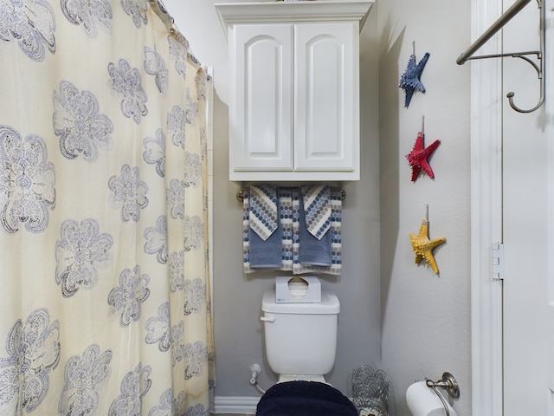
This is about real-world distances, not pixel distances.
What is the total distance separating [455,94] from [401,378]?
1205mm

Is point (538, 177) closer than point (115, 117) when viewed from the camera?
Yes

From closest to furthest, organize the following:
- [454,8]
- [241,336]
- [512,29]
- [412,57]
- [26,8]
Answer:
[26,8] < [512,29] < [454,8] < [412,57] < [241,336]

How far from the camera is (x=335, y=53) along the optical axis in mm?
1153

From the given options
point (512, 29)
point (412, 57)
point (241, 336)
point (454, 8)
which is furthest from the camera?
point (241, 336)

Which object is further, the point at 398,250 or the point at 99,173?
the point at 398,250

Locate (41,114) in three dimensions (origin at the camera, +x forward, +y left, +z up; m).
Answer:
(0.52, 0.48, 0.19)

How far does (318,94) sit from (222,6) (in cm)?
56

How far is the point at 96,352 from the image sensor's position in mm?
673

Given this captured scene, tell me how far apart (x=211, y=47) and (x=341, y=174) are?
3.54ft

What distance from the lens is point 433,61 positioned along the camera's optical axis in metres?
0.95

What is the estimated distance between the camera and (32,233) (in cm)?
50

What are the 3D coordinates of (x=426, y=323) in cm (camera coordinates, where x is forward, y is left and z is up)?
(99, -57, -44)

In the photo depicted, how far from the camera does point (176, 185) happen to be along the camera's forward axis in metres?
1.01

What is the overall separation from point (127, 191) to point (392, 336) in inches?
53.1

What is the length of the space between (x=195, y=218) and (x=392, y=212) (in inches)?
38.8

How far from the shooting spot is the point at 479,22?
72 centimetres

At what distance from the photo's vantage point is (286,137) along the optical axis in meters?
1.18

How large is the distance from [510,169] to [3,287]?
3.64 ft

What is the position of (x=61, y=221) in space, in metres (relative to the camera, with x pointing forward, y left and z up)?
(0.58, 0.49, -0.03)

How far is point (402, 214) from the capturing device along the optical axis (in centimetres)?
120

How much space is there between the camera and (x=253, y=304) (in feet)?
4.91
